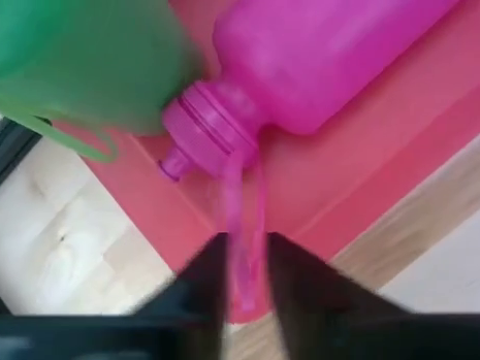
### If your gaze crosses the photo side to side and lands on the pink bottle located at column 306, row 50 earlier than the green bottle located at column 86, row 62, which edge is it heading toward, left or right?
A: right
B: left
B

### Is the green bottle located at column 86, row 62 most distant from the left or right edge of the photo?
A: right
B: left
A

